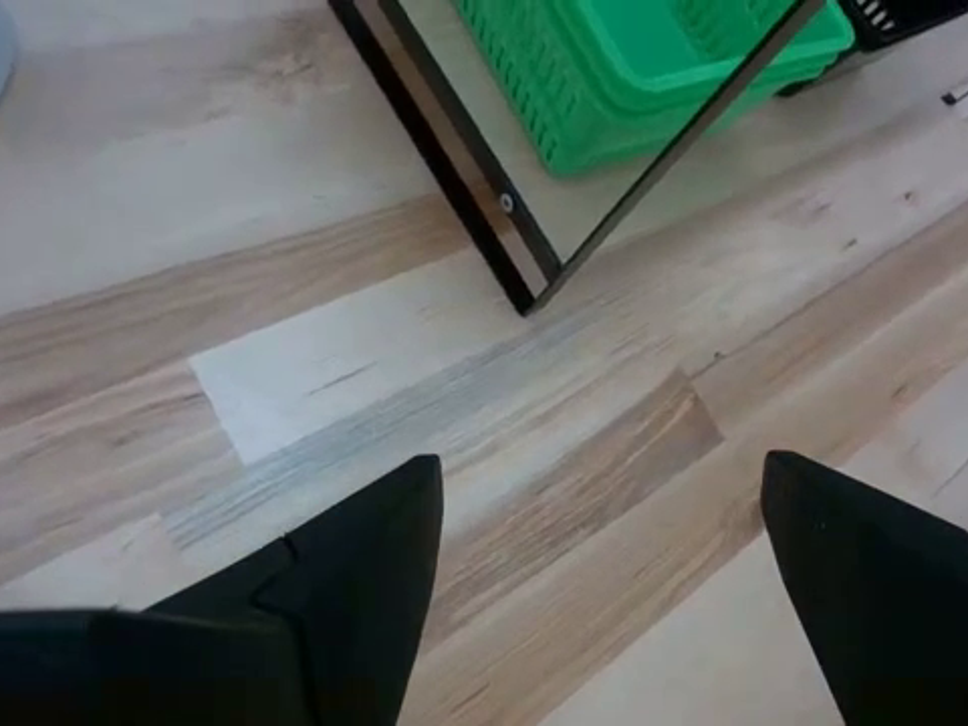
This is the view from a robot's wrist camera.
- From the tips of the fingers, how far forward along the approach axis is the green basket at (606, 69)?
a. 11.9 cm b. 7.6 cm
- a
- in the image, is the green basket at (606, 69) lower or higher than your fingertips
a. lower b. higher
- b
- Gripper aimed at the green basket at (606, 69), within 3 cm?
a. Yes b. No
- b
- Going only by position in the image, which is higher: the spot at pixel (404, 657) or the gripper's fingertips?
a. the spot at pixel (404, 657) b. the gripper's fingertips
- b
